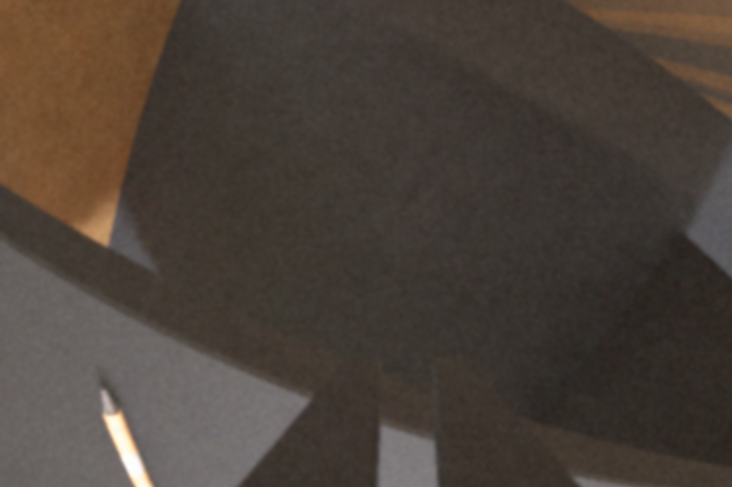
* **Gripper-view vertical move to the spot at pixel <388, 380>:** down
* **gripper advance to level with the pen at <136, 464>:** 50 mm
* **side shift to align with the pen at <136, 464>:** left: 120 mm
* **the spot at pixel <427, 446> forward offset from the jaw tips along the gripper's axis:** 56 mm
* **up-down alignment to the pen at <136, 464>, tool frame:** down: 102 mm
